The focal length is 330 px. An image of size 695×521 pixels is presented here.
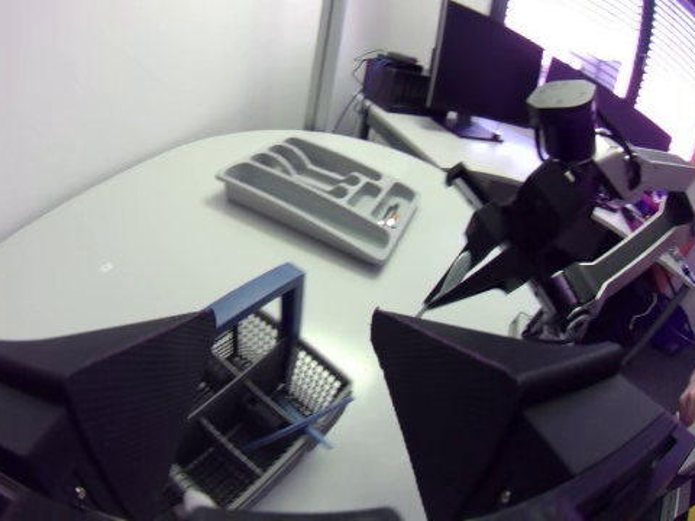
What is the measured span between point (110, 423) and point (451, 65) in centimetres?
134.9

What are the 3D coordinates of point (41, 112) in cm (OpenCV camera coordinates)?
(-57.3, -27.9, 37.0)

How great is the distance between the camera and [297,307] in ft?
0.816

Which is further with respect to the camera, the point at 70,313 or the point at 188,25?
the point at 188,25

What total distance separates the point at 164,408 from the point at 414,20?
2339 millimetres

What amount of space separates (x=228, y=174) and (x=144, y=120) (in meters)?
0.307

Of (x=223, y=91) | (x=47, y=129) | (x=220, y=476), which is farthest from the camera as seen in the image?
(x=223, y=91)

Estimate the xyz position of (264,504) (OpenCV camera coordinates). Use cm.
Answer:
(-7.1, 25.1, 25.9)

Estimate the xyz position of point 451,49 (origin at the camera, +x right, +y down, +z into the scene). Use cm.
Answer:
(42.5, -77.1, 101.2)

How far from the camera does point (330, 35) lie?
79.4 cm

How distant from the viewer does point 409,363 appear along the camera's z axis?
85 millimetres

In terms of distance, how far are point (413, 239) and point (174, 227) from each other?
45.6 cm

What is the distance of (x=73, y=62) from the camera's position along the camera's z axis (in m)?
0.383

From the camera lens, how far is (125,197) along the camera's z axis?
55.7cm

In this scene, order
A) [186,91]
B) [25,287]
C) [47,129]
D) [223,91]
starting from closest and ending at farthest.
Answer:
[25,287], [47,129], [186,91], [223,91]

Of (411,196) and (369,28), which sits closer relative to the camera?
(411,196)

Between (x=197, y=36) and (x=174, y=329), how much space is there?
88.9 centimetres

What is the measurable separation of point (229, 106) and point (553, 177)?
37.99 inches

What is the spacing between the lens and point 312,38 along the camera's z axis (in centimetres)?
109.8

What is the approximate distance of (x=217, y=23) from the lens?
674 mm

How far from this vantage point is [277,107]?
3.687ft

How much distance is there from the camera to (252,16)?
768 mm

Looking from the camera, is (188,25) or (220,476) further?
(188,25)
